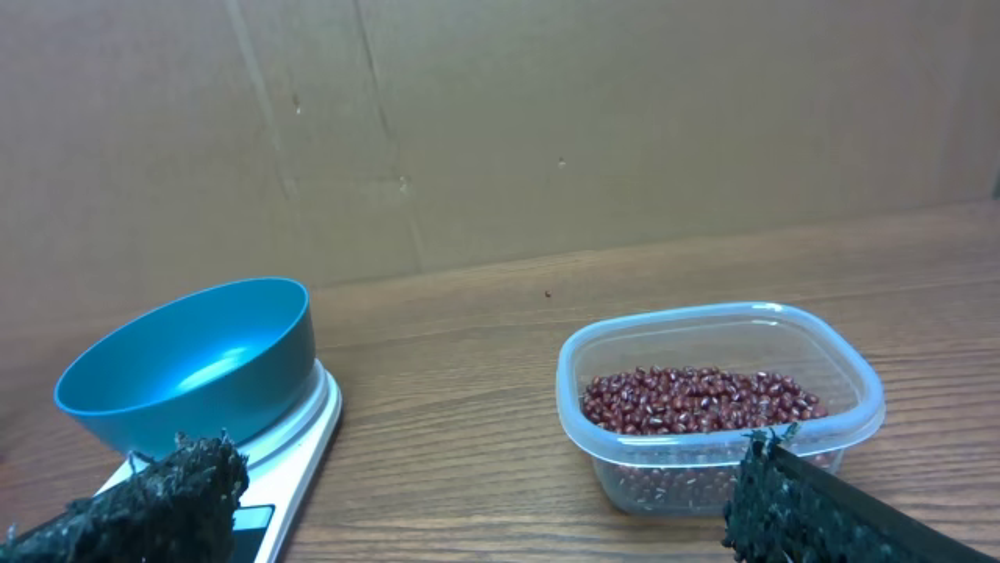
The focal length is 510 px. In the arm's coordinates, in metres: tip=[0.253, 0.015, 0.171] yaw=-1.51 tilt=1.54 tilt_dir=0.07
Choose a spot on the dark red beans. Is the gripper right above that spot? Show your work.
Dark red beans: pixel (686, 398)
Where the gripper would land: below the image
Error right in the image ≈ 0.088 m
Error up in the image ≈ 0.169 m
Image right, in the arm's axes = (cos(yaw), sin(yaw)) = (cos(-1.51), sin(-1.51)) = (0.061, -0.998)
Image up, in the arm's axes = (-sin(yaw), cos(yaw)) = (0.998, 0.061)
Move = error right × image right + error up × image up = 0.088 × (0.061, -0.998) + 0.169 × (0.998, 0.061) = (0.174, -0.078) m
Target = tip + move = (0.253, 0.015) + (0.174, -0.078) = (0.427, -0.063) m
Length of the move = √(0.174² + (-0.078)²) = 0.191 m
Lined up (within 0.02 m)? 0.191 ≥ 0.02, so no
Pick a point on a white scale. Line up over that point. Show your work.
White scale: pixel (297, 446)
Where the gripper would land: below the image
Error right in the image ≈ -0.172 m
Error up in the image ≈ 0.193 m
Image right, in the arm's axes = (cos(yaw), sin(yaw)) = (cos(-1.51), sin(-1.51)) = (0.061, -0.998)
Image up, in the arm's axes = (-sin(yaw), cos(yaw)) = (0.998, 0.061)
Move = error right × image right + error up × image up = -0.172 × (0.061, -0.998) + 0.193 × (0.998, 0.061) = (0.182, 0.183) m
Target = tip + move = (0.253, 0.015) + (0.182, 0.183) = (0.435, 0.198) m
Length of the move = √(0.182² + 0.183²) = 0.258 m
Lined up to begin with (within 0.02 m)? 0.258 ≥ 0.02, so no
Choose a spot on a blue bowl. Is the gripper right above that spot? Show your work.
Blue bowl: pixel (186, 368)
Where the gripper would land: below the image
Error right in the image ≈ -0.285 m
Error up in the image ≈ 0.267 m
Image right, in the arm's axes = (cos(yaw), sin(yaw)) = (cos(-1.51), sin(-1.51)) = (0.061, -0.998)
Image up, in the arm's axes = (-sin(yaw), cos(yaw)) = (0.998, 0.061)
Move = error right × image right + error up × image up = -0.285 × (0.061, -0.998) + 0.267 × (0.998, 0.061) = (0.249, 0.301) m
Target = tip + move = (0.253, 0.015) + (0.249, 0.301) = (0.502, 0.316) m
Length of the move = √(0.249² + 0.301²) = 0.391 m
Lined up (within 0.02 m)? 0.391 ≥ 0.02, so no
